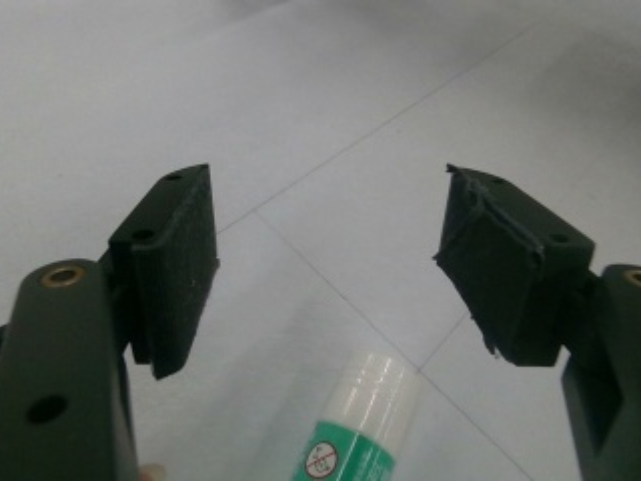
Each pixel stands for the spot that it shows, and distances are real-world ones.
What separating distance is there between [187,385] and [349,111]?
0.521 feet

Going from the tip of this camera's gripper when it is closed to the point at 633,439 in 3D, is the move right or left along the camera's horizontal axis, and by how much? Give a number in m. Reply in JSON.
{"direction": "right", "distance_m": 0.041}

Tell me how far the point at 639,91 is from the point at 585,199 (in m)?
0.128

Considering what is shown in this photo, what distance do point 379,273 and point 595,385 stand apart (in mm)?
112

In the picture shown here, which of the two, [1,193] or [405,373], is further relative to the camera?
[1,193]

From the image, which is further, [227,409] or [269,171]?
[269,171]

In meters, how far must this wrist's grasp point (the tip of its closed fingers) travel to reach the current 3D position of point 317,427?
0.061

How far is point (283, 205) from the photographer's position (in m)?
0.191

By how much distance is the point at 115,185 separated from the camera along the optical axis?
7.08 inches

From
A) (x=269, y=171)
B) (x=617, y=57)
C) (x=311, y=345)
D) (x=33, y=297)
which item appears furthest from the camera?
(x=617, y=57)

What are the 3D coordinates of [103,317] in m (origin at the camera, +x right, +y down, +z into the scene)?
(-0.034, 0.012, 0.066)

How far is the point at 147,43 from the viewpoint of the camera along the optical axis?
23.3cm

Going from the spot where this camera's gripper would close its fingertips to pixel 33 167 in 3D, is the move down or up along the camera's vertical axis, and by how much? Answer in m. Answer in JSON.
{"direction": "up", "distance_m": 0.026}

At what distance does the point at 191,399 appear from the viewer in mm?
140

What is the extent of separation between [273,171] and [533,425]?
0.477 feet

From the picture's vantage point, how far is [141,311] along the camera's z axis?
0.080 meters

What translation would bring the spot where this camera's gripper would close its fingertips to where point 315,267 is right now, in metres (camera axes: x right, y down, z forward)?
(-0.002, 0.016, 0.069)

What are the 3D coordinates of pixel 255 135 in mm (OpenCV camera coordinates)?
(-32, -51, 211)

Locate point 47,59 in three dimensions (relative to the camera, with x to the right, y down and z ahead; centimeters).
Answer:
(-13.9, -9.2, 21.3)

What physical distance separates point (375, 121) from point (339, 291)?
0.342 feet

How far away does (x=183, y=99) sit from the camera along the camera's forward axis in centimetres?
21.5

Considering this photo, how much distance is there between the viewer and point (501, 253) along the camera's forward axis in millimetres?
89

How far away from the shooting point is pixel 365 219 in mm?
195

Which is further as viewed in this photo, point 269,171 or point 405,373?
point 269,171

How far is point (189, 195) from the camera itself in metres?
0.095

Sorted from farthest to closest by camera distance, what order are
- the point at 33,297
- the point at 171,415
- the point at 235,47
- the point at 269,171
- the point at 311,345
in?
the point at 235,47, the point at 269,171, the point at 311,345, the point at 171,415, the point at 33,297

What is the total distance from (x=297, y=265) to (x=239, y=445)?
7.0 cm
